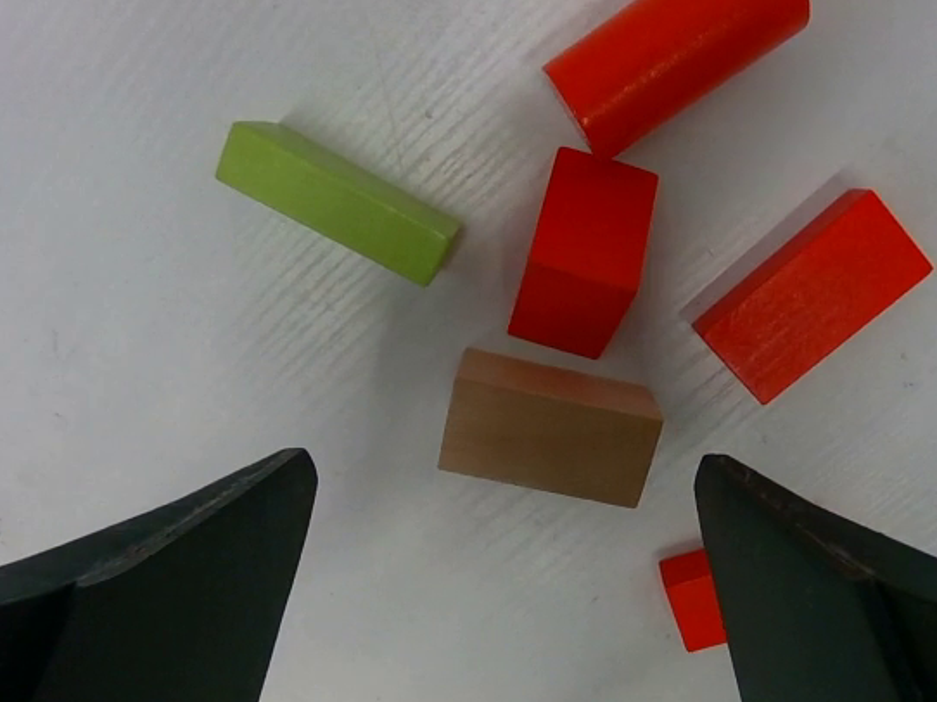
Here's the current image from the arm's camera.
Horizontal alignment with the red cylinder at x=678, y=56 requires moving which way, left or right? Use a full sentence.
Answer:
To line up with the red cylinder at x=678, y=56, the gripper must shift right.
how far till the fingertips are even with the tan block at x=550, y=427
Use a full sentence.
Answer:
The tan block at x=550, y=427 lies ahead of the gripper tips, along the gripper axis, by 11 millimetres.
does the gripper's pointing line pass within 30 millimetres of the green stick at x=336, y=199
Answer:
no
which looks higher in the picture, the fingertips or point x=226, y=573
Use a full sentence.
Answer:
The fingertips are higher in the picture.
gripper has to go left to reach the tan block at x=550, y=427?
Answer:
no
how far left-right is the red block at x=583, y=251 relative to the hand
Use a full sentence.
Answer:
To be in line with the red block at x=583, y=251, the fingertips should slide 17 millimetres to the right.
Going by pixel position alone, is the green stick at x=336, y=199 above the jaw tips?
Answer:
Yes.
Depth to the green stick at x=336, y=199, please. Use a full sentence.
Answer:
In camera coordinates, the green stick at x=336, y=199 has a depth of 139 millimetres.
